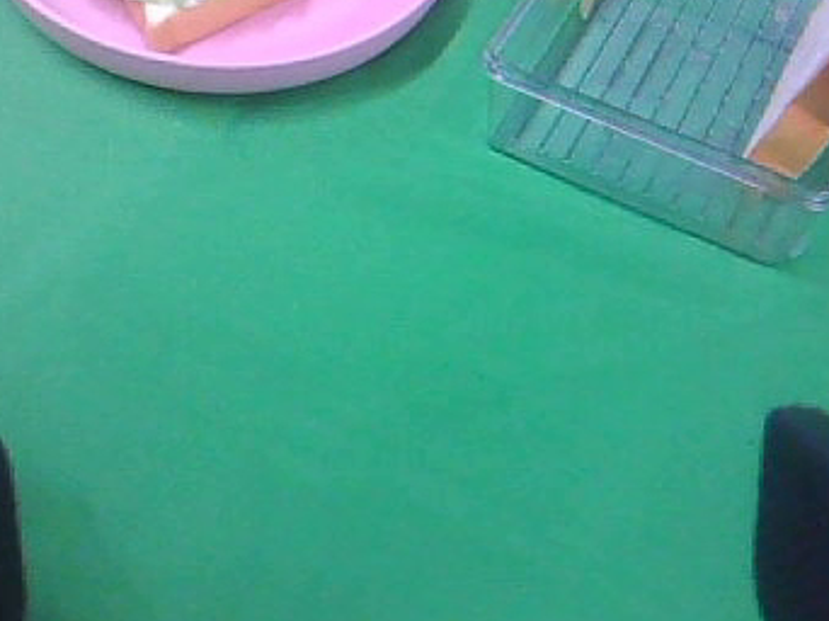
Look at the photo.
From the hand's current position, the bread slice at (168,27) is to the left.
